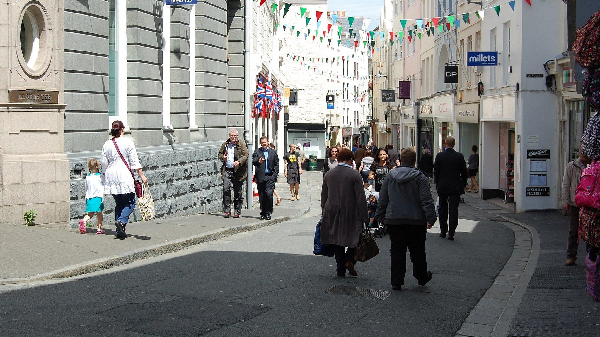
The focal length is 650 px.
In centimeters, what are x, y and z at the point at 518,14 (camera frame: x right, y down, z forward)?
(656, -464, 1959)

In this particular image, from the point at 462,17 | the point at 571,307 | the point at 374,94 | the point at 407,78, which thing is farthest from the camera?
the point at 374,94

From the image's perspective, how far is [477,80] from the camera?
82.8ft

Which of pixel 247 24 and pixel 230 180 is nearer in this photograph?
pixel 230 180

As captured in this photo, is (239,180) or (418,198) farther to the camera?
(239,180)

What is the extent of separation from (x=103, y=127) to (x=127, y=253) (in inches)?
151

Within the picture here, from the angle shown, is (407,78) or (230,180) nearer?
(230,180)

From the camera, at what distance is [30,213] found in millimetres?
10719

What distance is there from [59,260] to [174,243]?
8.25 feet

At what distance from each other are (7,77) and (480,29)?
1881 cm

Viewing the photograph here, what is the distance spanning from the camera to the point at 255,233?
13.7 metres

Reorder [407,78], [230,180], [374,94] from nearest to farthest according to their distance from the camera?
[230,180]
[407,78]
[374,94]

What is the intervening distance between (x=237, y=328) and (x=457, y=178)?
799cm

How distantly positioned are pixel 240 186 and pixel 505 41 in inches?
444

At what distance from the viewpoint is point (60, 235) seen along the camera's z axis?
10.1 m

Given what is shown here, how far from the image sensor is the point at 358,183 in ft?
27.5

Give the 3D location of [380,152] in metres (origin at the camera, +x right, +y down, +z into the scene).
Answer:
(1.77, -0.34, 14.30)

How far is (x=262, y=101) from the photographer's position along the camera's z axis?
2372 cm

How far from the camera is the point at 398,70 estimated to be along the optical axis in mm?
50062

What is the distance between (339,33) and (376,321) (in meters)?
20.6

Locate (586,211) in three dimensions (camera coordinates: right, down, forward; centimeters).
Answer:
(196, 30, 446)

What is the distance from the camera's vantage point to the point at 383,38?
66562 mm

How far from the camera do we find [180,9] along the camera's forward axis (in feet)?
51.6
